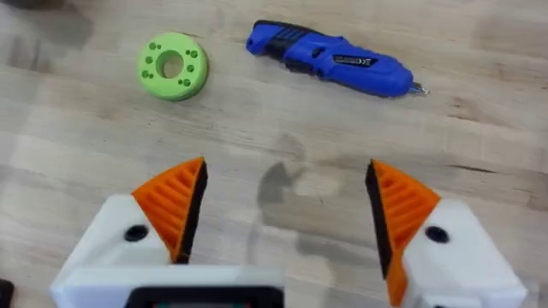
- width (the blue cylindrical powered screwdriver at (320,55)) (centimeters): 5.0
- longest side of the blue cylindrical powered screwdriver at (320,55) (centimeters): 21.9
